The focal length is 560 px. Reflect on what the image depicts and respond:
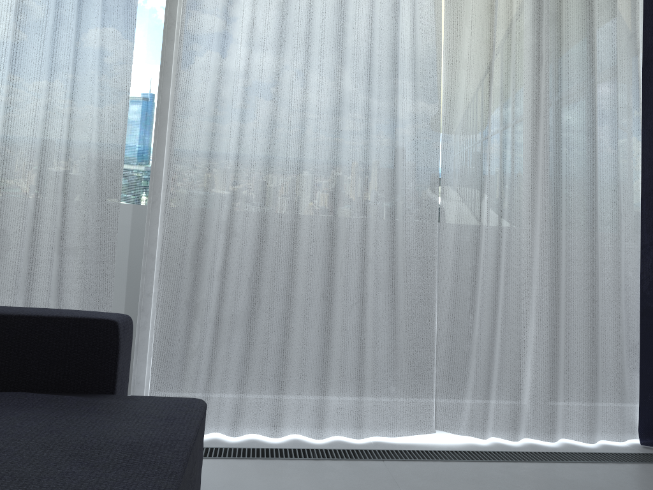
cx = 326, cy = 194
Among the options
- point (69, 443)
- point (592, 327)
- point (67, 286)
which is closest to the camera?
point (69, 443)

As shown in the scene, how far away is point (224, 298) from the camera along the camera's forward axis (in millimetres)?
2198

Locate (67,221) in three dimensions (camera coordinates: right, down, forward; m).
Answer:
(-1.00, 0.10, 2.18)

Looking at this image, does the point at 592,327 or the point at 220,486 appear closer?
the point at 220,486

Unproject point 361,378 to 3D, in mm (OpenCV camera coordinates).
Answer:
(139, 721, 2216)

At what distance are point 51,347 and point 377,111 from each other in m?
1.51

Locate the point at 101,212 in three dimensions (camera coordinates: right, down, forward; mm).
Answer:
(-894, 72, 2233)

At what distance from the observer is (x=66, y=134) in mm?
2221

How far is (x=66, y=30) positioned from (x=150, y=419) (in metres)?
1.70

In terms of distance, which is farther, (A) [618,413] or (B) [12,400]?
(A) [618,413]

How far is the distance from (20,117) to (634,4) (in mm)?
2680

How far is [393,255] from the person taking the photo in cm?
226

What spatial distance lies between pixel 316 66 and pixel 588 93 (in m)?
1.19

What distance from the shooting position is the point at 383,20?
2.44 m

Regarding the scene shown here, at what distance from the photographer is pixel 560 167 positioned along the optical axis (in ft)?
7.95

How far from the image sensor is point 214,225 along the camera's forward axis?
2.25 m

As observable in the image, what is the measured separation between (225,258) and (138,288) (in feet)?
1.38

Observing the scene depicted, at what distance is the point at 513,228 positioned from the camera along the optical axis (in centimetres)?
241

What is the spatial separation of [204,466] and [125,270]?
2.82ft

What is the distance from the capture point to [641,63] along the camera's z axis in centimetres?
258

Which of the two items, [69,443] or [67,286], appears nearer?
[69,443]

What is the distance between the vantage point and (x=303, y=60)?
235cm

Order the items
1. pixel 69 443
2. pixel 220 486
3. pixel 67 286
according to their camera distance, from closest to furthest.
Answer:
pixel 69 443 < pixel 220 486 < pixel 67 286
